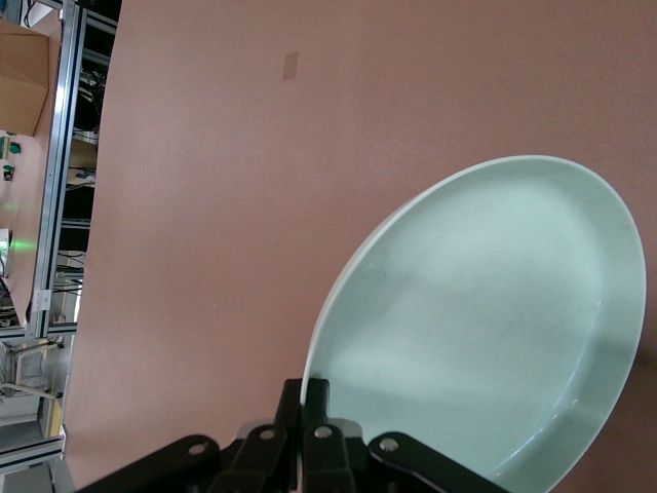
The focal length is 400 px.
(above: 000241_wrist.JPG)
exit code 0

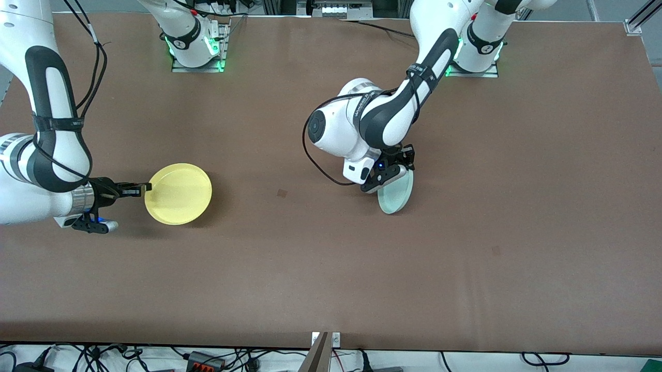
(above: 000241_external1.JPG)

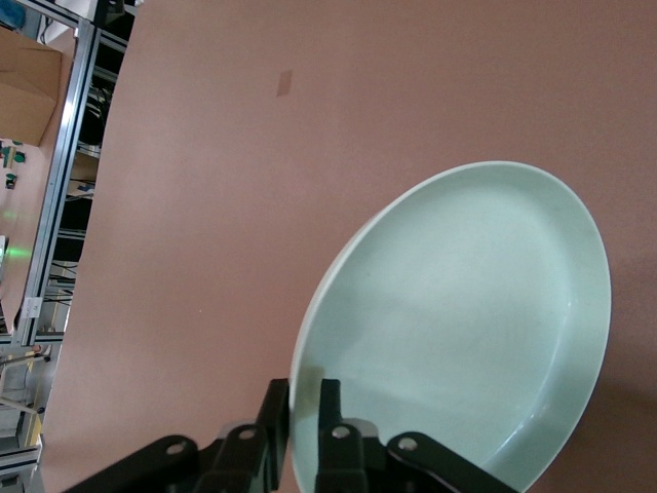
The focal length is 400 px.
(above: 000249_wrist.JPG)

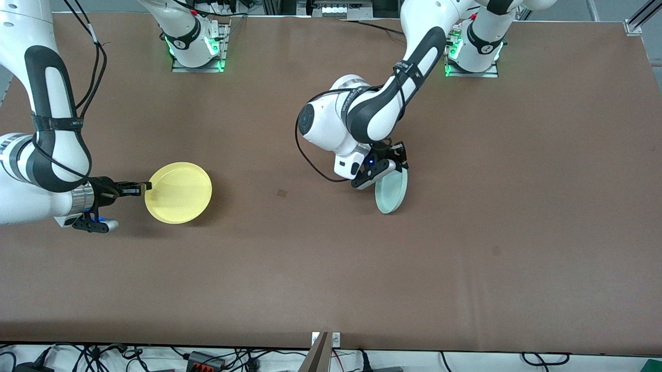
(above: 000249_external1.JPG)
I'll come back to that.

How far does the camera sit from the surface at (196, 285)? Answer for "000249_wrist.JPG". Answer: about 53.4 centimeters
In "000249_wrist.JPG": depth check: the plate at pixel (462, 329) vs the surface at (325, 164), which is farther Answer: the surface at (325, 164)
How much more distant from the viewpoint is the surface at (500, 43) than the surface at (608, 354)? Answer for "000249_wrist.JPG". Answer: about 6.8 centimeters
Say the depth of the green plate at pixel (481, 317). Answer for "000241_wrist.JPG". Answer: about 16.8 centimeters
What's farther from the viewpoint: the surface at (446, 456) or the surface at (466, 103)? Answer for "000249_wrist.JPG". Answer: the surface at (466, 103)
